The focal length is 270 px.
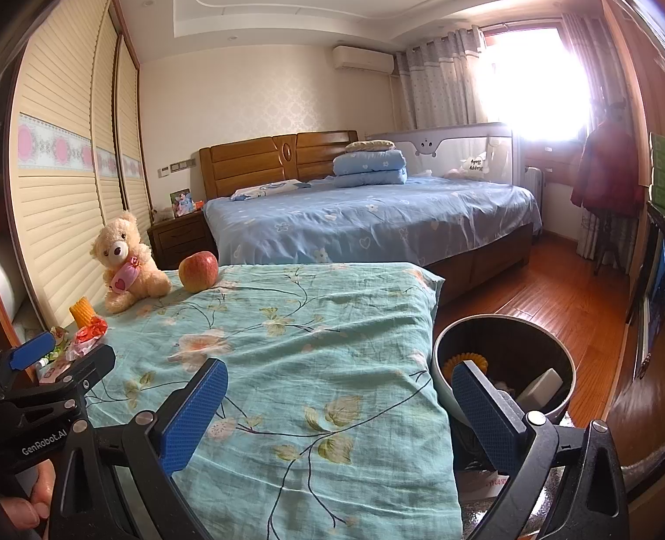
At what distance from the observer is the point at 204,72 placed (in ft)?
6.47

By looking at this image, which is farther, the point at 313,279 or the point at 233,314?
the point at 313,279

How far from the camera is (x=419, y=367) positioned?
26.2 centimetres

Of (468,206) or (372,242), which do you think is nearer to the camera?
(372,242)

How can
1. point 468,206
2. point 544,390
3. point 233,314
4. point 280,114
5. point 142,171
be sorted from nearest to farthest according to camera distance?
point 544,390 → point 233,314 → point 468,206 → point 142,171 → point 280,114

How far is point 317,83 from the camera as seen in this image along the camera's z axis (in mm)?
2551

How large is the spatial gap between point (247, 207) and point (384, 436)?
139.8 centimetres

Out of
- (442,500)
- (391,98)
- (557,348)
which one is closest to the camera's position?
(442,500)

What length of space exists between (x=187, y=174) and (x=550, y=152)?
3410mm

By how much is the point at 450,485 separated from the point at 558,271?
6.225ft

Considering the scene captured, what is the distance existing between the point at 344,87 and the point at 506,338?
3287 mm

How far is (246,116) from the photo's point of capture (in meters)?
2.34

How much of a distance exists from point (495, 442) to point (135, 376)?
40.9 cm

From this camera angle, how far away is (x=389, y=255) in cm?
84.0

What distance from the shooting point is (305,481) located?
0.16m

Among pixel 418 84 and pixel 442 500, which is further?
pixel 418 84

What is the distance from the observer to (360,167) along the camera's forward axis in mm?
1823

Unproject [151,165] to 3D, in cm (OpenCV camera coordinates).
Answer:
(-174.3, -103.4, 202.8)

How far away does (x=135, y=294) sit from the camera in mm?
514

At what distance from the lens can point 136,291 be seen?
51.5cm

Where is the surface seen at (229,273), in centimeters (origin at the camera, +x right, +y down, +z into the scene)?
(-23.6, 0.5, 59.0)

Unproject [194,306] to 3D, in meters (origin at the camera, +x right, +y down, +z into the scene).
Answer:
(-0.264, 0.067, 0.465)

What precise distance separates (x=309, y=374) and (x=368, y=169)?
5.835ft
